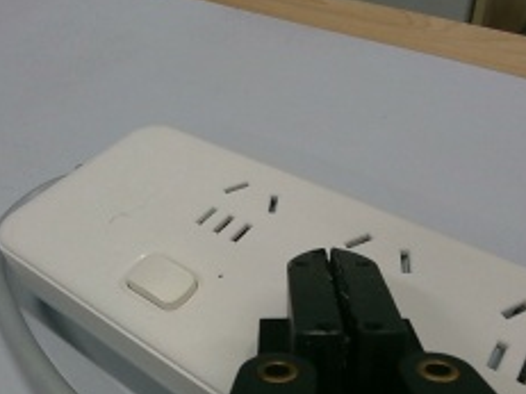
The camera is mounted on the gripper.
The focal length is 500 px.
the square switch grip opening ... 1.1cm
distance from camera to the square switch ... 12.3cm
